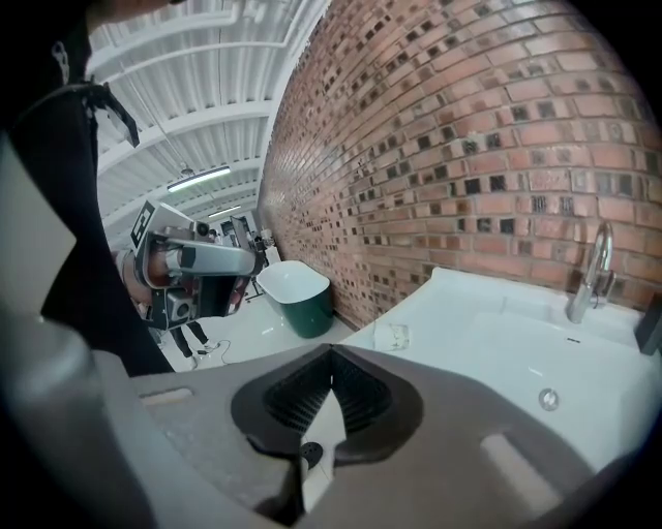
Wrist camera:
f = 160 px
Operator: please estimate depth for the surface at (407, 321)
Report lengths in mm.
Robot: It's about 407 mm away.
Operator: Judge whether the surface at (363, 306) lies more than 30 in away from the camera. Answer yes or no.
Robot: yes
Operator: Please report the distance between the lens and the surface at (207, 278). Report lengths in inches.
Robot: Approximately 6.0 in.
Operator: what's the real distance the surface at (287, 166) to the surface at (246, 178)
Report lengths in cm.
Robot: Somewhere around 323.0 cm.
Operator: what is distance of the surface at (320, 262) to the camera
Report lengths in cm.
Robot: 169.7 cm, roughly.
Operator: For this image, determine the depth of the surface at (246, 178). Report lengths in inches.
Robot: It's about 148.8 in away.
